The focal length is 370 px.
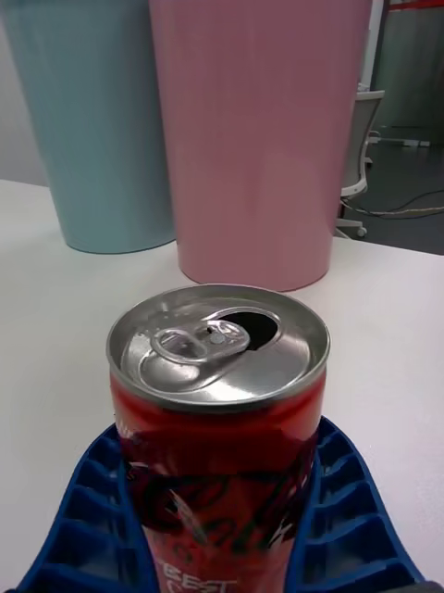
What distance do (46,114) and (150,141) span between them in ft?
0.305

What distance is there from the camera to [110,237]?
0.379 metres

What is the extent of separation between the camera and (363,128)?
2.122 metres

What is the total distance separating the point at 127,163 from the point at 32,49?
0.112 meters

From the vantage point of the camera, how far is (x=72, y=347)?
9.91 inches

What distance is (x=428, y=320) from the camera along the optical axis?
10.48 inches

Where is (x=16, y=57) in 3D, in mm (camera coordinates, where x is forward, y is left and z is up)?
(311, 175, 209)

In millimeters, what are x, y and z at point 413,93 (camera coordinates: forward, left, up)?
(5671, -3090, 3259)

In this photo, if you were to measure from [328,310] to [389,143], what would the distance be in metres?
6.967

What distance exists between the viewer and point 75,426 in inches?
7.57

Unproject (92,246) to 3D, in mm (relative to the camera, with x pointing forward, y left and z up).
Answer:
(387, 135, 57)

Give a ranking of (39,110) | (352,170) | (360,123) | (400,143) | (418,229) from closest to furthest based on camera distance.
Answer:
(39,110)
(360,123)
(352,170)
(418,229)
(400,143)

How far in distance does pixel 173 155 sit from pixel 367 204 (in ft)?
11.085

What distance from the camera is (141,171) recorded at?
1.166 feet

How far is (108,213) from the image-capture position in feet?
1.203

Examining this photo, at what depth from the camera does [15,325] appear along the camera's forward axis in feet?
0.908

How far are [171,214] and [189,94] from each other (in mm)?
167

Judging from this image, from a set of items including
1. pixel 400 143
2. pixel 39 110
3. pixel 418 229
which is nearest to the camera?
pixel 39 110

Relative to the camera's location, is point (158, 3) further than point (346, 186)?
No

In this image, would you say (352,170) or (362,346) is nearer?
(362,346)

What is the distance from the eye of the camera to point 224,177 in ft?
0.857

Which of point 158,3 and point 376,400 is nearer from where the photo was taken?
point 376,400

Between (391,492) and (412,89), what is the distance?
7.139 meters
